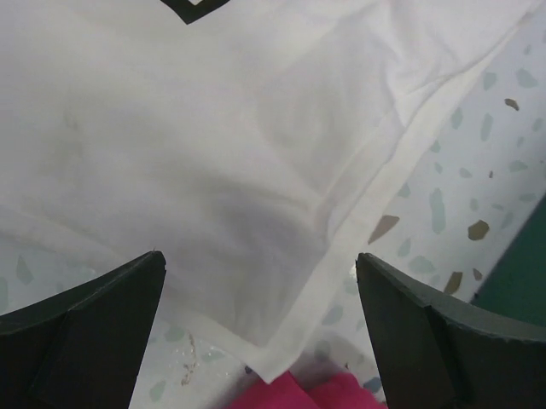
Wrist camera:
Could you work out the distance between point 204,375 and point 473,69? Measure in centimetres. Digits only. Answer: 26.5
What's the camera depth reading for point 13,321? Measure in centimetres. Digits only. Answer: 7.5
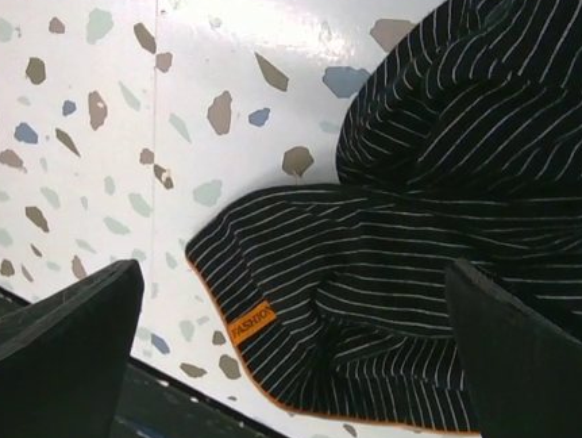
Could you work out the distance between point 380,427 and point 57,133? Measure in centimetres. Digits only. Answer: 23.0
What's the camera depth reading for point 353,211? Measure in centimetres. Digits only. Answer: 19.6
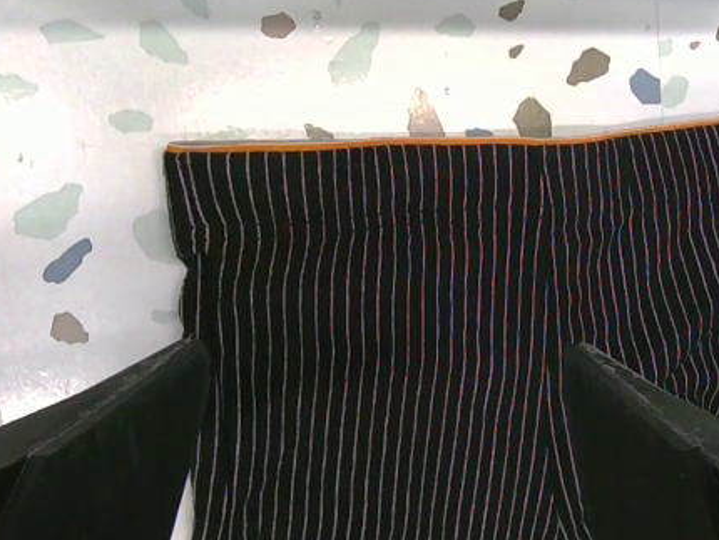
Could you work out the distance between point 208,9 and point 540,69? Measure in centimetres. Digits only. Answer: 11.2
What's the camera depth reading for point 208,9? Measure in centimetres. Digits only. Answer: 19.5
